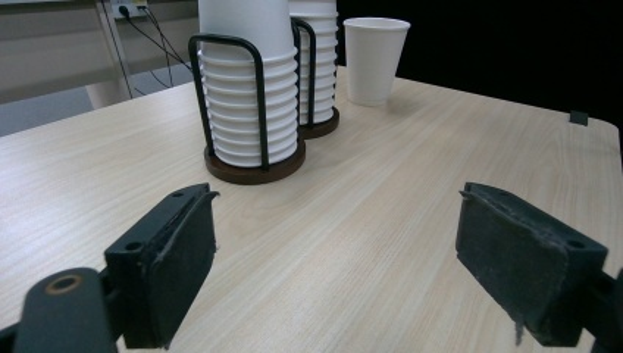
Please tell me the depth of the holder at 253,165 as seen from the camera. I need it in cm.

29.2

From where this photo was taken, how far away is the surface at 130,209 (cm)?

26.6

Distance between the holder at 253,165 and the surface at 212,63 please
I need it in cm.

9.3

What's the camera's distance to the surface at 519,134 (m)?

0.392

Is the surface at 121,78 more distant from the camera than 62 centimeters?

yes

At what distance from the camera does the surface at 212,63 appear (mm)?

252

